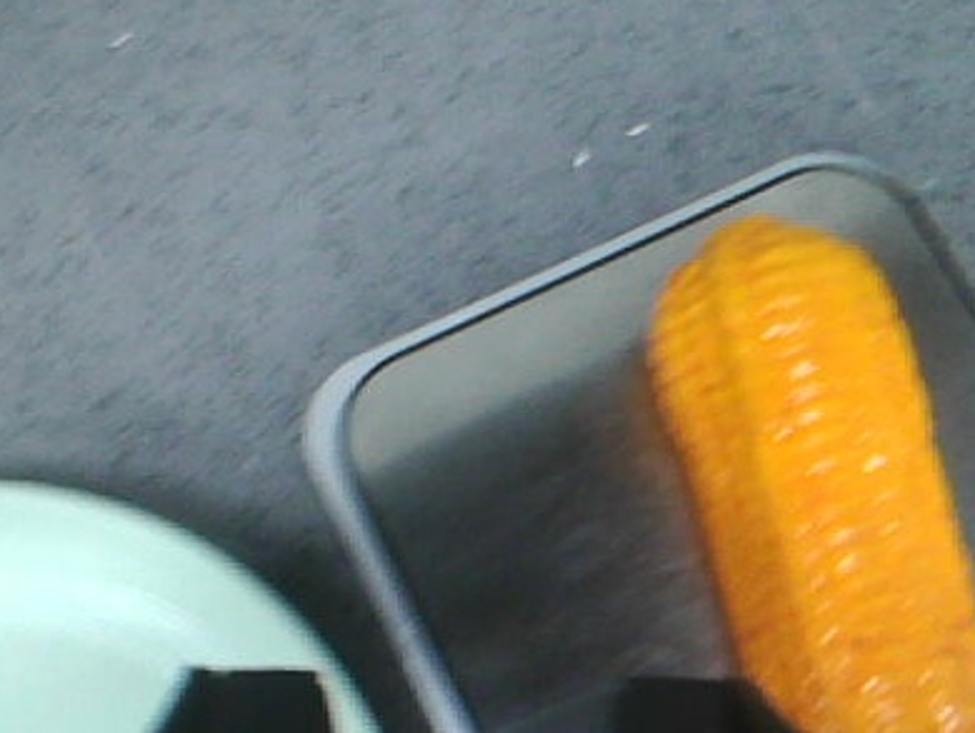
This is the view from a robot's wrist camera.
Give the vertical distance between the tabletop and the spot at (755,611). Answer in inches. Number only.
2.2

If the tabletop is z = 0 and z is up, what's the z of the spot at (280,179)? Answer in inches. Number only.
0.0

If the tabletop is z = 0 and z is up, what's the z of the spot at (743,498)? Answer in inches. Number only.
2.4

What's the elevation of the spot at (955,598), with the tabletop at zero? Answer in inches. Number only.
2.7

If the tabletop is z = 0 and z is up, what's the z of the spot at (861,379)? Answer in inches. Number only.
2.9

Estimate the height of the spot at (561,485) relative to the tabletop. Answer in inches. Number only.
0.8

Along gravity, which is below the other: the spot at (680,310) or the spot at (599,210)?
spot at (599,210)

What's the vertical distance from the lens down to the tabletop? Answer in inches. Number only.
10.9

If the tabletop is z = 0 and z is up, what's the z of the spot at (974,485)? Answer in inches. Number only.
1.4

